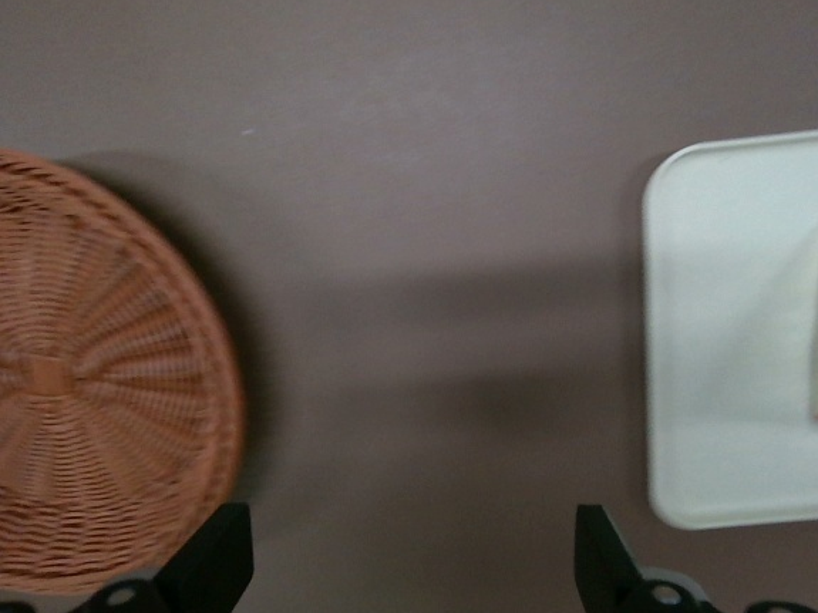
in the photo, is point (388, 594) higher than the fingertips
no
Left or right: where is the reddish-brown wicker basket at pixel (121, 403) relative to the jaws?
left
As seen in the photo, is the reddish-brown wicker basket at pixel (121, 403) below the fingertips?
no
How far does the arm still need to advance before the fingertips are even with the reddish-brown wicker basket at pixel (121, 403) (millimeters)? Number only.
213
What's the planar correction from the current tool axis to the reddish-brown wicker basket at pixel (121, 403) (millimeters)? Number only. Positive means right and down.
[-219, 29]
